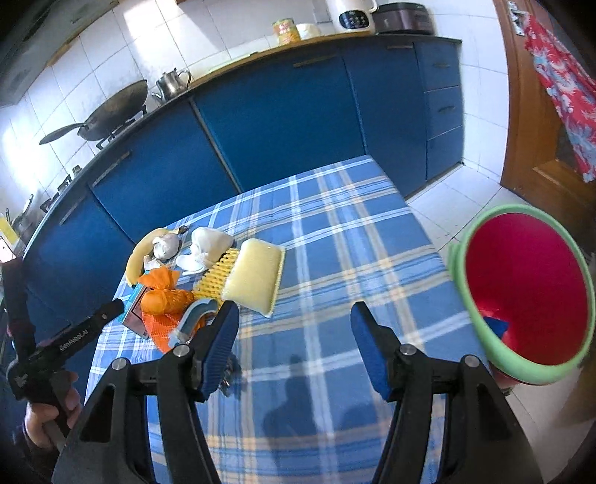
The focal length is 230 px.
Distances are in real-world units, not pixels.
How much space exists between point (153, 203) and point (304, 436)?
657 mm

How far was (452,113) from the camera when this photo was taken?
0.819 meters

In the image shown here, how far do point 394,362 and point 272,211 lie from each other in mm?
305

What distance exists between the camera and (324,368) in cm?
17.3

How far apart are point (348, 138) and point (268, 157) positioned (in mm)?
287

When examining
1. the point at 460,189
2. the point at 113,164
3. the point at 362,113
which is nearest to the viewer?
the point at 113,164

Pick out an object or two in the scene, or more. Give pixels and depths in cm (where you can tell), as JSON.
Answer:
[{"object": "wooden door", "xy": [539, 130]}, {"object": "sponge", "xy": [257, 277], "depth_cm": 23.2}]

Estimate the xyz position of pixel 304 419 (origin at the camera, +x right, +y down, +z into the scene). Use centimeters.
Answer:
(0.7, 14.0, 14.5)

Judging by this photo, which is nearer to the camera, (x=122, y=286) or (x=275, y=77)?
(x=122, y=286)

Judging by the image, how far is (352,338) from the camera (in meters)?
0.182

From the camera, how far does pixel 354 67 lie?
553 millimetres

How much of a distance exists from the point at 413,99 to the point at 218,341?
1020mm

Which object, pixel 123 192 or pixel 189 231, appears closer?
pixel 189 231

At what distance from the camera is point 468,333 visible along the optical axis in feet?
0.471

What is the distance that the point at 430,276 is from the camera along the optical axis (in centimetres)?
19.4

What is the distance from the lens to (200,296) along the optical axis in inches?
10.01

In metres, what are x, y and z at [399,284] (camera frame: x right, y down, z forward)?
(0.099, 0.037, 0.202)

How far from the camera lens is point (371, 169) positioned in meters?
0.348
